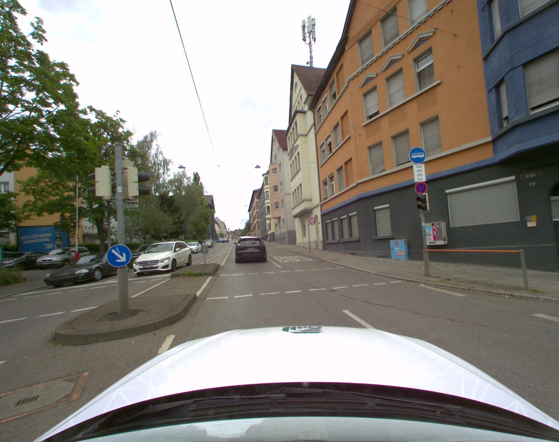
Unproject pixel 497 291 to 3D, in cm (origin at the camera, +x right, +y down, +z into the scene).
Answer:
(555, 176, 568)

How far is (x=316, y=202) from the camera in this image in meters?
23.3

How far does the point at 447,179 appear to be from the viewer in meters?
10.7

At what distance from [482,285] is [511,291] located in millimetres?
867

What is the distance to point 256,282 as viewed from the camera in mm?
8464

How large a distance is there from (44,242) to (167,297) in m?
25.9

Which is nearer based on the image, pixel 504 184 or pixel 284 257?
pixel 504 184

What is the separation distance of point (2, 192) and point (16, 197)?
7.87m

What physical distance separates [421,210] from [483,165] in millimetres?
3051

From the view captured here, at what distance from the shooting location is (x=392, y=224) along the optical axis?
42.8 ft

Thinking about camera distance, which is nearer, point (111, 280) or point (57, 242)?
point (111, 280)

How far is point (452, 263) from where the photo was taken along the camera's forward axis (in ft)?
33.5

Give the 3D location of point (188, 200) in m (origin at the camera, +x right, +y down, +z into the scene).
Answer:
(-19.76, -4.32, 56.02)

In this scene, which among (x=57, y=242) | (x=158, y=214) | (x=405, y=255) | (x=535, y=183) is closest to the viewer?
(x=535, y=183)

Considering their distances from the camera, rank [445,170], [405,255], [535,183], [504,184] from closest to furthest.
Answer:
[535,183] → [504,184] → [445,170] → [405,255]

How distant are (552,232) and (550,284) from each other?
2.92 metres

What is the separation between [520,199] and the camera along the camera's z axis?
332 inches

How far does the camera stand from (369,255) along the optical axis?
14.2m

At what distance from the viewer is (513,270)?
26.1 ft

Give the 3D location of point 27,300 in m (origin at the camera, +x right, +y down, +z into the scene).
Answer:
(-8.59, 2.70, 9.03)

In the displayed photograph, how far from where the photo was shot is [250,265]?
45.8ft

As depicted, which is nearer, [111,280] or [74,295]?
[74,295]

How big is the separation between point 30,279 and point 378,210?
19.7 m
